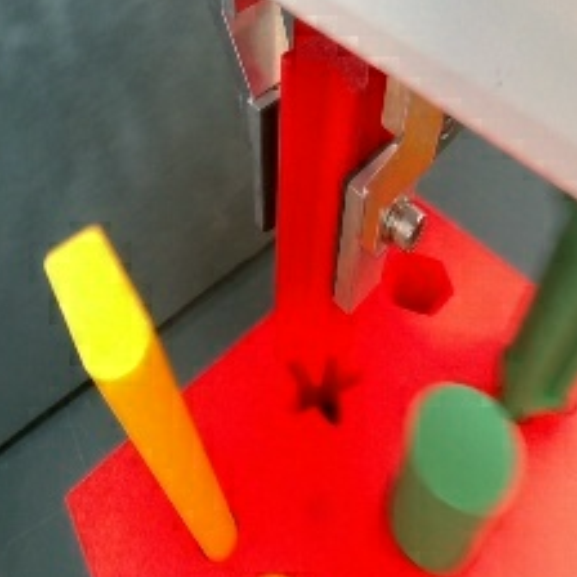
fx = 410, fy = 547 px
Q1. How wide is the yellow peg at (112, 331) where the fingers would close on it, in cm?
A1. 1.5

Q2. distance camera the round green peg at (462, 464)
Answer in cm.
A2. 12.0

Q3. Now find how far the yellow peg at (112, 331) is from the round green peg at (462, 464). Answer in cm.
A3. 10.0

